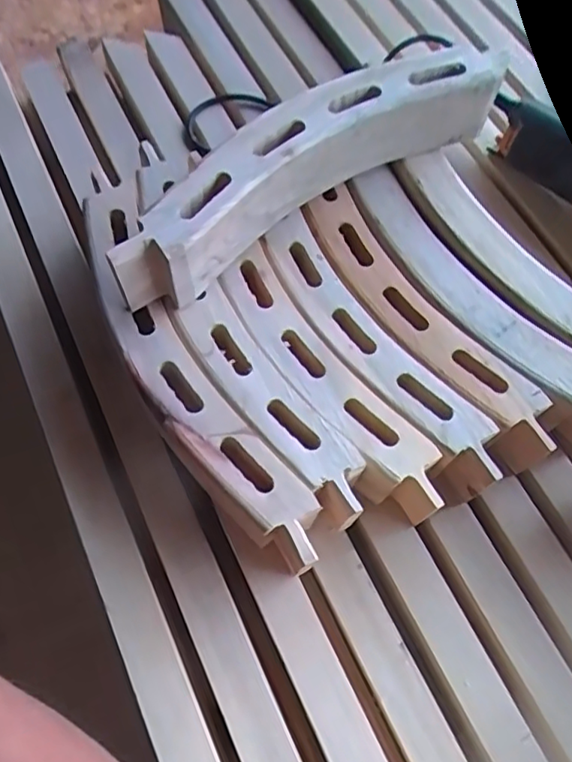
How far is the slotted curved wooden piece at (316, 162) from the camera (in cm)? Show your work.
Opposite edges: (116, 281), (503, 53)
True span ≈ 33.5 cm
Span in the image = √((503 - 116)² + (281 - 53)²) = 449 px
Focal length ≈ 600 px
Depth = focal length · true span / span in the image = 600 · 33.5 / 449 = 44.8 cm
